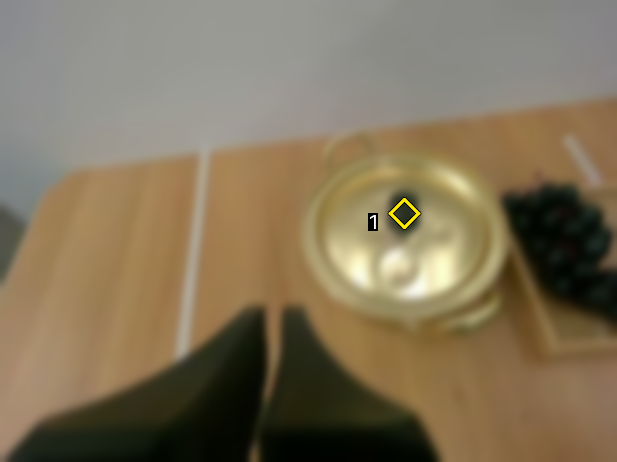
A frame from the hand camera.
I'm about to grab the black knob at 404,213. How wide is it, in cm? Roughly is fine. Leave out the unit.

2

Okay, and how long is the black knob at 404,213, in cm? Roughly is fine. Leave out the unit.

3

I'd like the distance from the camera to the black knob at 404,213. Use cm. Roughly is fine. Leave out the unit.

29

